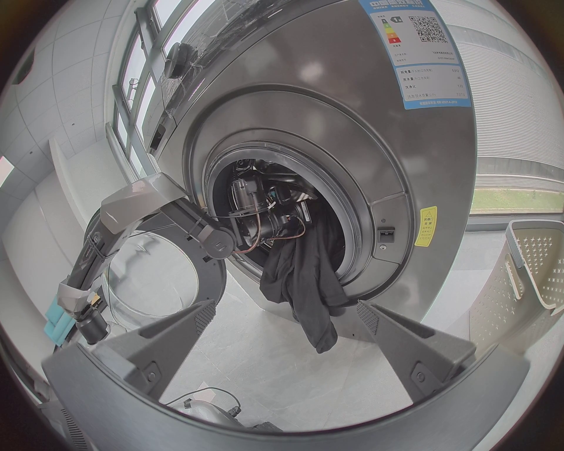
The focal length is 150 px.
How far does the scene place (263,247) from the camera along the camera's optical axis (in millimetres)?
424

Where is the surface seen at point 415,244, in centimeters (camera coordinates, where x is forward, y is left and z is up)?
(14.4, -15.7, -2.3)

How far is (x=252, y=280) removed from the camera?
0.45 m

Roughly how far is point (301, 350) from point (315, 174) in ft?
1.90

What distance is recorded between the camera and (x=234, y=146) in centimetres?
19.3

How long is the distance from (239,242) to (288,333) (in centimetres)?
47.5

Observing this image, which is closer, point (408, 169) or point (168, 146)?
point (408, 169)

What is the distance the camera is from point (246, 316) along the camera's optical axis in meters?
0.65

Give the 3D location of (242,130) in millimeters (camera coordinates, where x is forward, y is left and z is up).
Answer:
(172, 50, 120)

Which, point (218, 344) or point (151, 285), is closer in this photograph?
point (151, 285)

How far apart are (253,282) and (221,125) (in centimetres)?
42.6

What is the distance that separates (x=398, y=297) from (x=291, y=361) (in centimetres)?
44.5

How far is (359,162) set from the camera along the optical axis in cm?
13.4

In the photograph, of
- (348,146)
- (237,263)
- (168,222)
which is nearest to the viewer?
(348,146)

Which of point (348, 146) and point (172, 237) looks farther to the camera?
point (172, 237)

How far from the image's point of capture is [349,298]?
277 mm

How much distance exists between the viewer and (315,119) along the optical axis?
127mm

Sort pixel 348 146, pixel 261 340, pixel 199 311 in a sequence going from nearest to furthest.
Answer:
pixel 199 311 < pixel 348 146 < pixel 261 340

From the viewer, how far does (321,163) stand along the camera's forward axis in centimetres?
15.7

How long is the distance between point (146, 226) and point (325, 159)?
0.40 meters

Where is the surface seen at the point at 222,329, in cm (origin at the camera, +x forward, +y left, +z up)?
(62.4, 29.1, -50.5)

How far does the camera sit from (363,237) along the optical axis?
0.19m

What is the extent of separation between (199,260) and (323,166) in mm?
369
